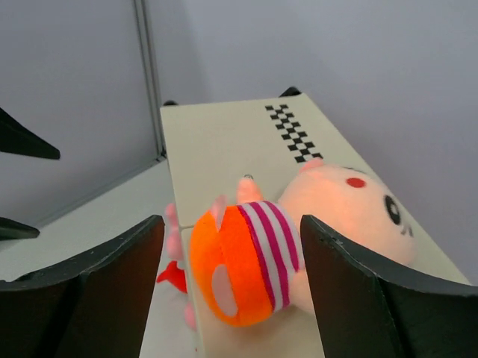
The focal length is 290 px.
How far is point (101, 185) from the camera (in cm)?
94.8
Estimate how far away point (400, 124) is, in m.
0.466
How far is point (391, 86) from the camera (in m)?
0.448
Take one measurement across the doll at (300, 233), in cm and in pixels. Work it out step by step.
True size ≈ 15.3 cm
Endpoints: (199, 287), (387, 189)
Size in pixels = √((387 − 199)² + (287 − 189)²) = 212 px
